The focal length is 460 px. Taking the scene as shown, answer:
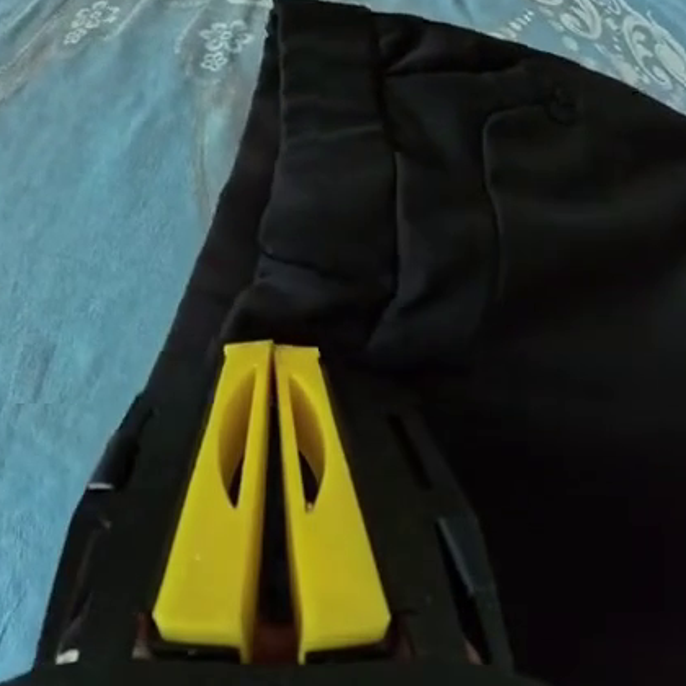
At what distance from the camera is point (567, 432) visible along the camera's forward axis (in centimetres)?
25.4

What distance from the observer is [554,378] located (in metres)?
0.266

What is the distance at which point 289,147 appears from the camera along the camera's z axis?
28.1 centimetres

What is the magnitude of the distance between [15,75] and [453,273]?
0.388 m

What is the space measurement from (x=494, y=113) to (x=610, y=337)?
18.2 centimetres

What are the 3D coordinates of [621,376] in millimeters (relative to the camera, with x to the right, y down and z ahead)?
(183, 20, 273)

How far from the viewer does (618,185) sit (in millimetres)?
332

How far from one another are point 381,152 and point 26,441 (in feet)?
0.925

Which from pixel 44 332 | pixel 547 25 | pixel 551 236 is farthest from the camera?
pixel 547 25

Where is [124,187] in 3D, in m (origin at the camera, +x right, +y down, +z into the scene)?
(-0.142, -0.106, 0.273)

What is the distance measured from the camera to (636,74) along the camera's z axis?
418 mm

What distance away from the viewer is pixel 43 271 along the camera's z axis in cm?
24.7

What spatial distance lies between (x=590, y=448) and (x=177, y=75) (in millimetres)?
387

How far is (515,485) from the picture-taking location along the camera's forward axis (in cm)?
24.0

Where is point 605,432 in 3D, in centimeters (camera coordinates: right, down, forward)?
(16.0, 5.1, 25.3)

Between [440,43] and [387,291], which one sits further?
[440,43]

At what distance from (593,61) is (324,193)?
38.0cm

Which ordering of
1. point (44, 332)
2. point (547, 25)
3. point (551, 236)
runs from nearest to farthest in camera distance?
point (44, 332) → point (551, 236) → point (547, 25)

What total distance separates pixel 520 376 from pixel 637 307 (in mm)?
124

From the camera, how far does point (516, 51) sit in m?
0.351

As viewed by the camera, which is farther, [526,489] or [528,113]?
[528,113]

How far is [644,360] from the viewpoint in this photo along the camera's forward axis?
0.281 meters
